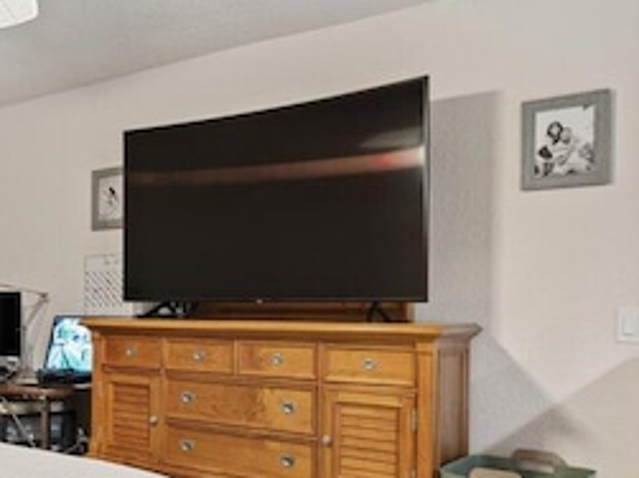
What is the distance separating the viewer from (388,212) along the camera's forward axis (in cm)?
304

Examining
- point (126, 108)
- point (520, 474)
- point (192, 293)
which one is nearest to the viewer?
point (520, 474)

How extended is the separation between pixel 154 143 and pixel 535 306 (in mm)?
1819

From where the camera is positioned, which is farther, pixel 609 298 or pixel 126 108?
pixel 126 108

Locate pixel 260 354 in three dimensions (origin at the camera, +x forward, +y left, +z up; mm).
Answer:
(2989, 250, -473)

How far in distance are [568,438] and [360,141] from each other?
4.54 feet

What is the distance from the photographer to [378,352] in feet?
9.26

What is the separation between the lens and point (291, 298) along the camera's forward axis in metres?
3.18

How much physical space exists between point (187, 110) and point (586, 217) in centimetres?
192

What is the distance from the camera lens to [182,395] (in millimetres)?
3124

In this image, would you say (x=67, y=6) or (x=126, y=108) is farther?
(x=126, y=108)

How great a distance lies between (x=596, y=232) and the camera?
306cm

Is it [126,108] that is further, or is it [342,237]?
[126,108]

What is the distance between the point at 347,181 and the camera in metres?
3.13

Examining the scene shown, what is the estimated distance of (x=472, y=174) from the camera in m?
3.27

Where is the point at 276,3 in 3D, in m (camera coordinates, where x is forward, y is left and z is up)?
(3.28, 0.22, 0.98)

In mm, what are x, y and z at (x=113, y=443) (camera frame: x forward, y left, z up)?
(3233, 954, -952)

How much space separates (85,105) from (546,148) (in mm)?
2449

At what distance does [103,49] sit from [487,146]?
184cm

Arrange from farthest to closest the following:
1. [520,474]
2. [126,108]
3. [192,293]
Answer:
[126,108], [192,293], [520,474]

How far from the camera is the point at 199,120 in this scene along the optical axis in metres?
3.64

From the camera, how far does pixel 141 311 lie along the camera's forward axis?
3849 mm

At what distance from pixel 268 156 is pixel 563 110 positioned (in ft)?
3.68
